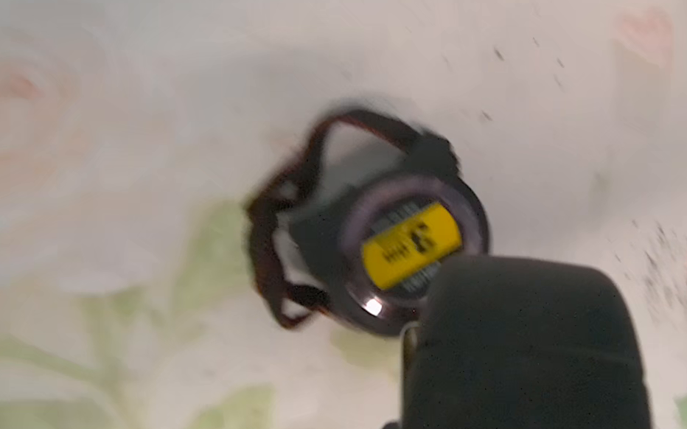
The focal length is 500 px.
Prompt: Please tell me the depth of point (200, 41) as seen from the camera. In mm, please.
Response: approximately 229 mm

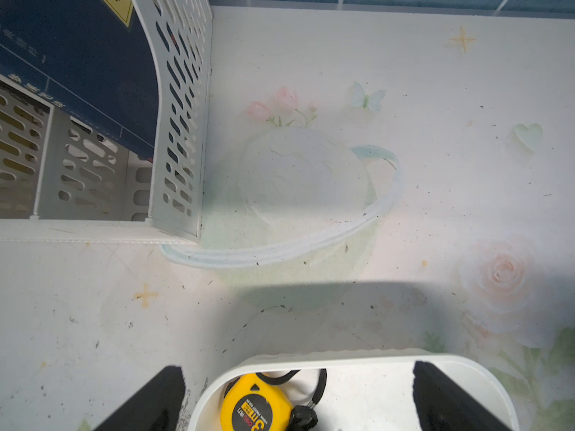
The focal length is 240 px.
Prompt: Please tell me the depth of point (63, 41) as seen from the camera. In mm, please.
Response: approximately 168 mm

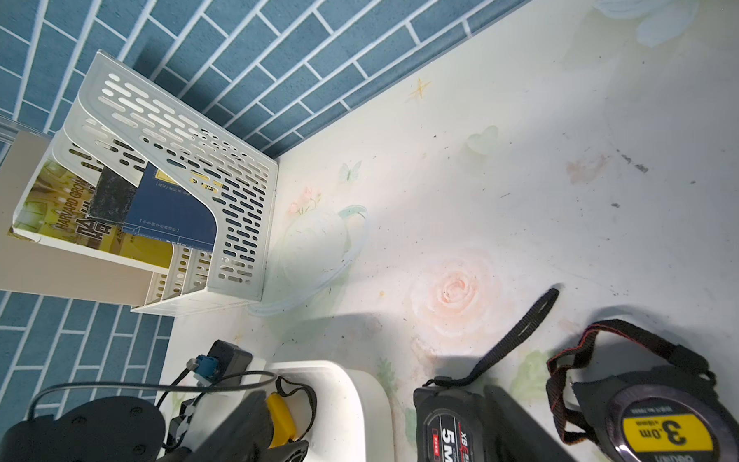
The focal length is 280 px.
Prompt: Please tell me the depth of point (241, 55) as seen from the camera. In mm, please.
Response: approximately 426 mm

